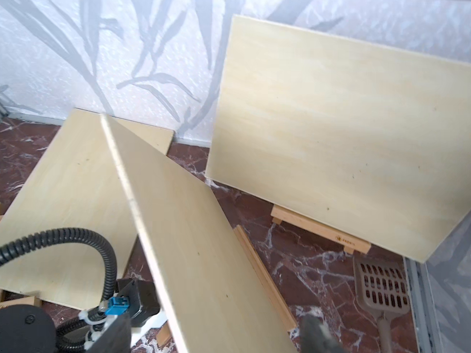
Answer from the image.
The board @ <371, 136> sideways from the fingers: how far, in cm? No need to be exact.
26 cm to the right.
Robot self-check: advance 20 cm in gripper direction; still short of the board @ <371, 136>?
Yes.
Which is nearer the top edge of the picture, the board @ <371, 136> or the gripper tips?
The board @ <371, 136>.
